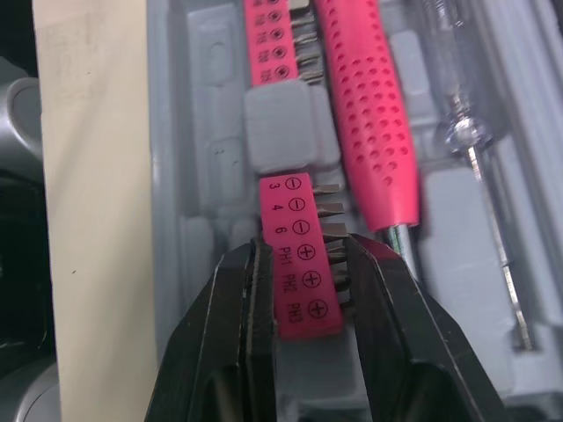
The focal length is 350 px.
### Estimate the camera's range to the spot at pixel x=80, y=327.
Roughly 11.4 centimeters.

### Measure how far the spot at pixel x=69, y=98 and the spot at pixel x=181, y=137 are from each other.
Roughly 5.9 centimeters.

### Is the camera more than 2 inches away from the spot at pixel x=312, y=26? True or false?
True.

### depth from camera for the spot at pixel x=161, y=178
Roughly 11.0 centimeters.

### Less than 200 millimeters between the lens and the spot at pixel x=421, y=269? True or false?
True.

